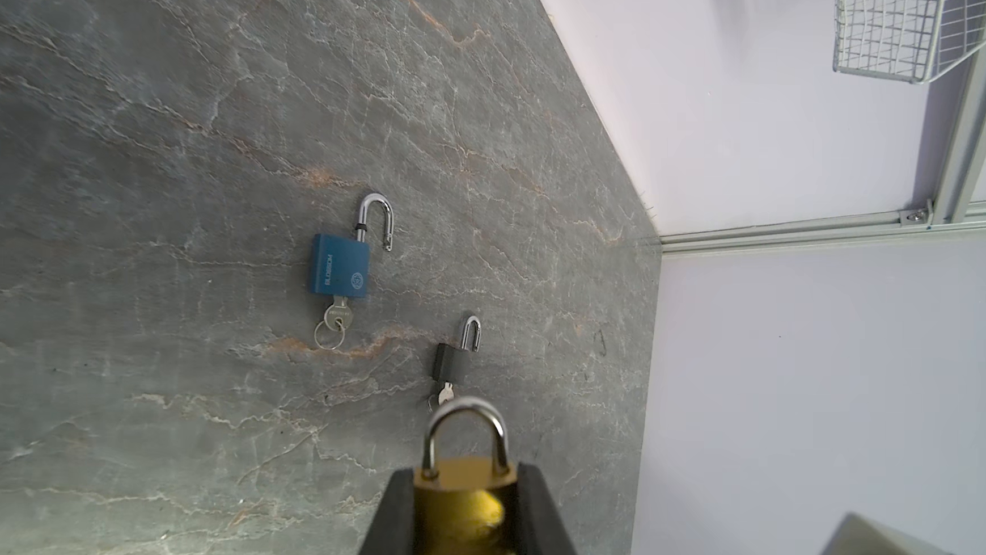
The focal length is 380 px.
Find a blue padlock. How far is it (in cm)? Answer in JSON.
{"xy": [338, 257], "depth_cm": 24.0}
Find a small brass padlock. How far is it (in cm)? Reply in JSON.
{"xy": [463, 487], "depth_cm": 8.3}
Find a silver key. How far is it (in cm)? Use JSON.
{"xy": [338, 314], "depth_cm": 24.6}
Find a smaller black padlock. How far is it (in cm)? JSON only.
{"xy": [452, 357], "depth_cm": 31.9}
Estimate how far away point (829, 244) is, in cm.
68.1
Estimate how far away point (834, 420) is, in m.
0.584
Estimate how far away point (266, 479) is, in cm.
21.7
